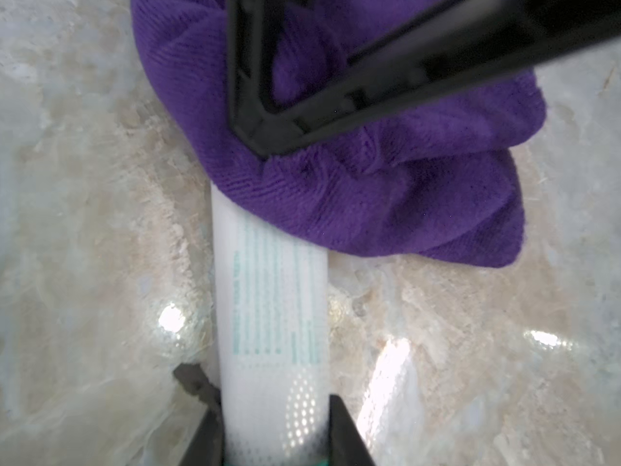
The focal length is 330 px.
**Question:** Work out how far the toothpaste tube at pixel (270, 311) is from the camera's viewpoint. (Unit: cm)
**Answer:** Around 8.8 cm.

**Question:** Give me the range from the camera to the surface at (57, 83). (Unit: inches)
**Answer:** Somewhere near 4.2 in.

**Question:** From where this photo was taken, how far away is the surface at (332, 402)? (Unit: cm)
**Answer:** The surface at (332, 402) sits about 9.1 cm away.

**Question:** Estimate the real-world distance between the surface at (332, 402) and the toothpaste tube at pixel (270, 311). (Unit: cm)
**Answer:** roughly 2.9 cm

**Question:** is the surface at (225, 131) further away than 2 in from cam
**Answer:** Yes

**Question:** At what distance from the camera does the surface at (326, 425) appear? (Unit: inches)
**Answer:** Depth: 3.4 in.

